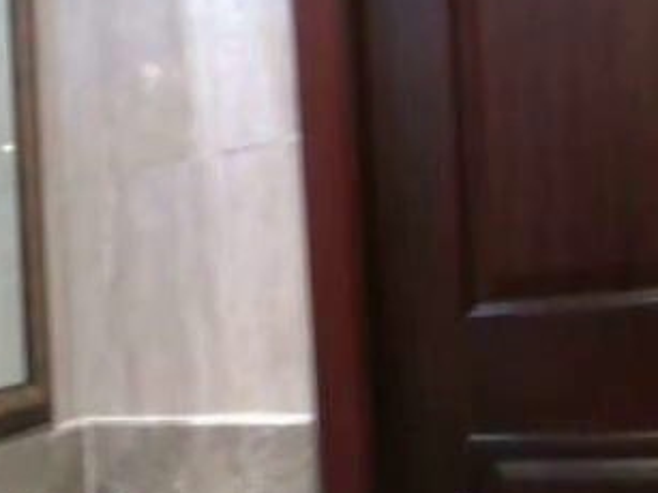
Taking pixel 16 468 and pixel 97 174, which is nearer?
pixel 16 468

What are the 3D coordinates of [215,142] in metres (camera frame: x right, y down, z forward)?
(-0.170, -0.114, 1.026)

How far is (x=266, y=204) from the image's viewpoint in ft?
3.276

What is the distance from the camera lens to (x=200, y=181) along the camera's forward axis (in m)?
1.030

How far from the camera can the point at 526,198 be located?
998 millimetres

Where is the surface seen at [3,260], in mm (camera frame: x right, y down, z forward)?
(-548, 17, 1120)

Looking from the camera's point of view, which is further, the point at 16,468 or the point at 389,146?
the point at 389,146

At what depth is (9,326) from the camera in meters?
1.105

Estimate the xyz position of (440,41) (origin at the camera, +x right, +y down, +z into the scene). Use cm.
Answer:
(15.6, -21.9, 103.3)

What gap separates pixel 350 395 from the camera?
933 millimetres

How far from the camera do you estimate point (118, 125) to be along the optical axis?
107.1cm

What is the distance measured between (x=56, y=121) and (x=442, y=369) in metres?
0.667

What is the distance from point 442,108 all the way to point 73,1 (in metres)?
0.598

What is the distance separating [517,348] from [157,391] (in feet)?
1.718

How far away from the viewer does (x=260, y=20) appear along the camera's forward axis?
1016 mm

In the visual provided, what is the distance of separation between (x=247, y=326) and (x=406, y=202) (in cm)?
26.8

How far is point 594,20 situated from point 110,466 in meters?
0.837

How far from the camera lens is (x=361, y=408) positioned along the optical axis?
0.934 metres

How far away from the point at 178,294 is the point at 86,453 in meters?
0.238

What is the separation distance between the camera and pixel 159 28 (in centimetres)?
106.1
